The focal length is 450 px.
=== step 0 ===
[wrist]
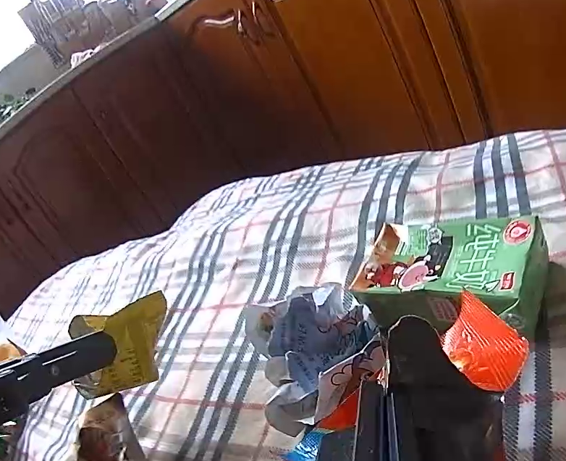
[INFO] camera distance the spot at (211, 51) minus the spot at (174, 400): 35.9 in
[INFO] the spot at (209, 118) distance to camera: 53.9 in
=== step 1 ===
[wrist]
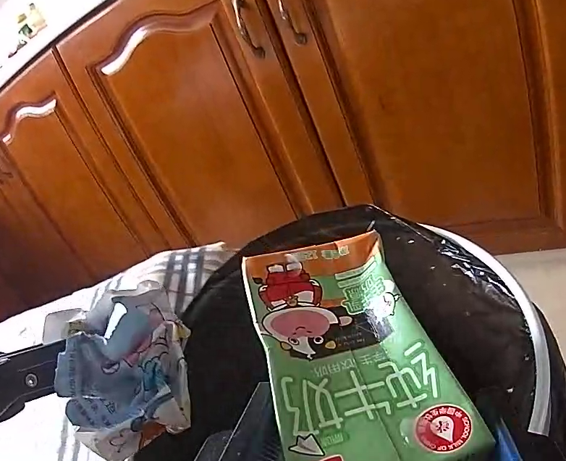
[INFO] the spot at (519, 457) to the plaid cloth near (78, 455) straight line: 9.5 in
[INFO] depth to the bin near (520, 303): 5.7 in
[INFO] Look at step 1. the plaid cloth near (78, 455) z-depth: 8.6 in
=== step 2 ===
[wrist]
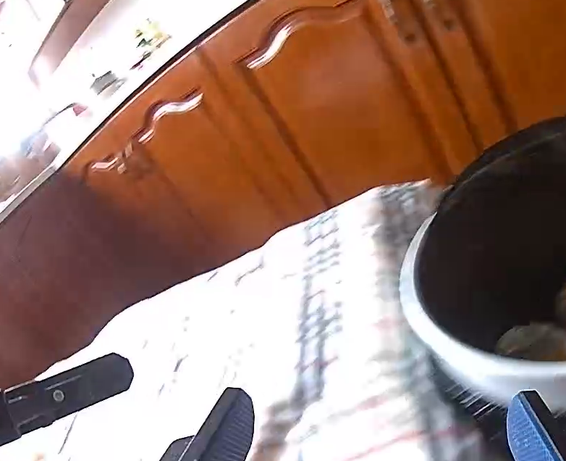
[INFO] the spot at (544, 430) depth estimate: 3.0 in
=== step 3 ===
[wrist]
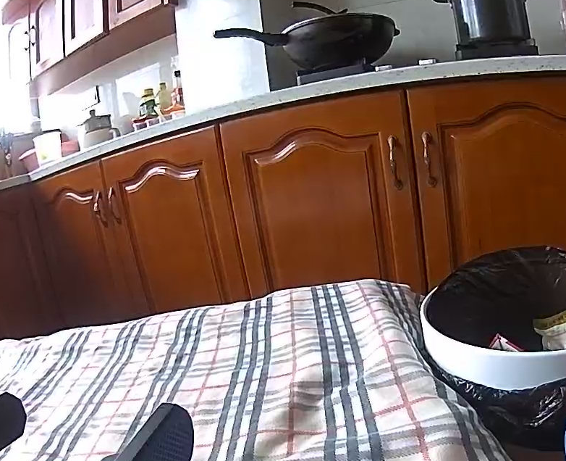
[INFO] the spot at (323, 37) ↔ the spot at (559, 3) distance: 28.5 in
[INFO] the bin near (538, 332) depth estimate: 13.5 in
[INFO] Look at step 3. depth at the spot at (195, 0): 49.6 in
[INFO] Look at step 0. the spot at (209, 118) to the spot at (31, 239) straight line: 25.5 in
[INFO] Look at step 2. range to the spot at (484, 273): 10.3 in
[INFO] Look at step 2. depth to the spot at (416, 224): 13.4 in
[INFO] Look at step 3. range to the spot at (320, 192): 36.3 in
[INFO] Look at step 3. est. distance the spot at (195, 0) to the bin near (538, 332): 52.5 in
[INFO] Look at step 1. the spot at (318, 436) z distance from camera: 3.8 in
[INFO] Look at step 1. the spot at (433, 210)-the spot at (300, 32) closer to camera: the spot at (300, 32)
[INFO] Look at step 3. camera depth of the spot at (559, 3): 39.5 in
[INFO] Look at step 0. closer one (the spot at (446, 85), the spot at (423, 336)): the spot at (423, 336)
